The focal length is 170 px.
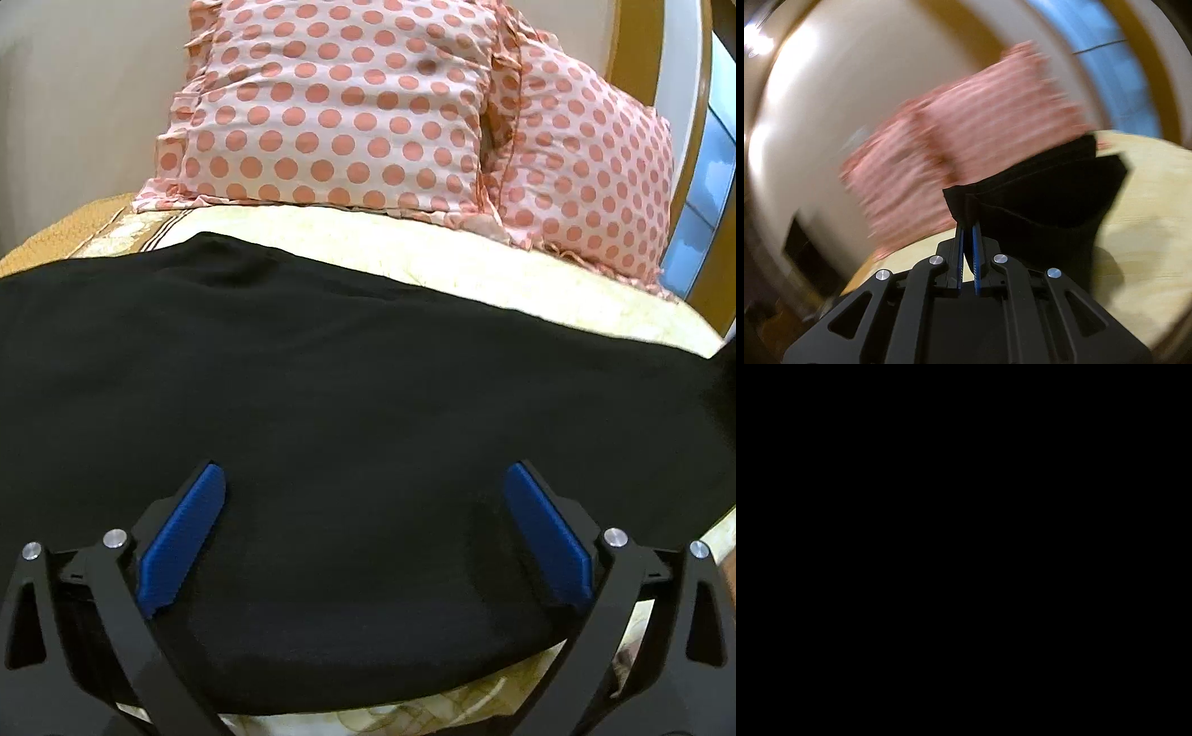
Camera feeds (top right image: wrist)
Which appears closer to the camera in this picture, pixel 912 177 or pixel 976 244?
pixel 976 244

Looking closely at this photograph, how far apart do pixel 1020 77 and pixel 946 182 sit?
0.405 meters

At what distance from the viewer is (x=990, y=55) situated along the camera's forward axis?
0.495 metres

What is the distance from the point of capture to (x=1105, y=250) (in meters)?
0.161

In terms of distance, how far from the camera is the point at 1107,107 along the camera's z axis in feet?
1.636

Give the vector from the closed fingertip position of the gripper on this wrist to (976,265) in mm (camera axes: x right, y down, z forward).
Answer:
(3, 4, -52)

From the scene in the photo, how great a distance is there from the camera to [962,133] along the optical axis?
462 mm

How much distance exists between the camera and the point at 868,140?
2.067 ft

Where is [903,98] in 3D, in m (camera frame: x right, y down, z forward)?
(-0.248, -0.321, 0.575)

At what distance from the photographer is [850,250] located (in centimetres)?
89.1

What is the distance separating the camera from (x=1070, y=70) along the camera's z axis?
47.3cm

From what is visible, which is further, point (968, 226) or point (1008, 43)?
point (1008, 43)

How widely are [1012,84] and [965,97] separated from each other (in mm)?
138

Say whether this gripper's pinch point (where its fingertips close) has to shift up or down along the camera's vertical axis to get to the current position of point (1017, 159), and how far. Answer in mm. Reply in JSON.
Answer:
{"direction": "up", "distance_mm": 95}

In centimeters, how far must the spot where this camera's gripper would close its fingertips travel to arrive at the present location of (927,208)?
44.4

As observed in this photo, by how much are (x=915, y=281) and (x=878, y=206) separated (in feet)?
2.069

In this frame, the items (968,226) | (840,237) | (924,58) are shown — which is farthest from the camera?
(840,237)

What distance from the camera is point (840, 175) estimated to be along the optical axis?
2.320 ft

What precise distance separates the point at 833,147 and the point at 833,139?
39 millimetres

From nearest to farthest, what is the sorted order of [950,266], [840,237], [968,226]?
[950,266], [968,226], [840,237]

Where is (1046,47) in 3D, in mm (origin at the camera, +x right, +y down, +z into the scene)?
(294, -507, 450)

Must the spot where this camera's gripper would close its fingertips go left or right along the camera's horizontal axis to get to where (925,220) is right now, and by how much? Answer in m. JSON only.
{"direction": "left", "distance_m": 0.144}

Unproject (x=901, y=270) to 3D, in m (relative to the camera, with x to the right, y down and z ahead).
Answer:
(-0.200, 0.263, 0.444)

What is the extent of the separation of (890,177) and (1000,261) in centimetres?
57.9

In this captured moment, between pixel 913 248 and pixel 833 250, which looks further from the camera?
pixel 833 250

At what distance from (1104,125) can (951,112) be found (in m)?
0.619

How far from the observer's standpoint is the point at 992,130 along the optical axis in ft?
1.416
